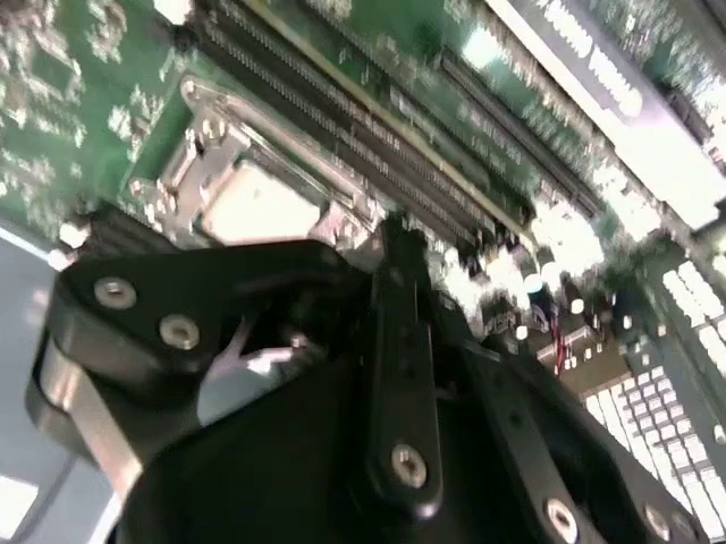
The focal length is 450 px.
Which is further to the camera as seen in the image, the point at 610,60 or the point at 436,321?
the point at 436,321

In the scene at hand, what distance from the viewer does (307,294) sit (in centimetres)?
10.5

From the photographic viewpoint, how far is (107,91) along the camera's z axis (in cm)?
16.9

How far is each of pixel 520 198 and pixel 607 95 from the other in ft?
0.31

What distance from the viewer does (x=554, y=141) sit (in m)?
0.17

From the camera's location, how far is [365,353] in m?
0.09

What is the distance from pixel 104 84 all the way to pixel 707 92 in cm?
21.5

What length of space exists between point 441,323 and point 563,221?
10.6 centimetres

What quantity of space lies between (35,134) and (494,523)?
0.22 meters

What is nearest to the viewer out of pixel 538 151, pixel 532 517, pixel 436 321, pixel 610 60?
pixel 532 517

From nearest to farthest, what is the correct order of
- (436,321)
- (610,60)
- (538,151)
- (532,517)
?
(532,517) → (610,60) → (436,321) → (538,151)

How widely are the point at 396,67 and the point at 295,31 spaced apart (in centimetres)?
3.6

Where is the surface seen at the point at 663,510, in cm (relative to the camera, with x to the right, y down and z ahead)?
(5.3, 4.3, 7.9)

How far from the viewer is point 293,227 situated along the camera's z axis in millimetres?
194

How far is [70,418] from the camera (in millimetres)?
76

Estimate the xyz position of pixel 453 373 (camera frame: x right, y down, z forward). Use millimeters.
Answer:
(20, 23, 98)

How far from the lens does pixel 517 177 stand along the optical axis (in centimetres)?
17.7

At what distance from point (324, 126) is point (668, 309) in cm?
15.4

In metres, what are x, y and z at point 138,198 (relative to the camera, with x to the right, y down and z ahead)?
(-0.099, -0.032, 0.199)

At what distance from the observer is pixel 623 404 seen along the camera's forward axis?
0.19 meters

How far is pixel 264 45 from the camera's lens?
15.1 centimetres

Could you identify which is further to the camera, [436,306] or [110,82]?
[110,82]
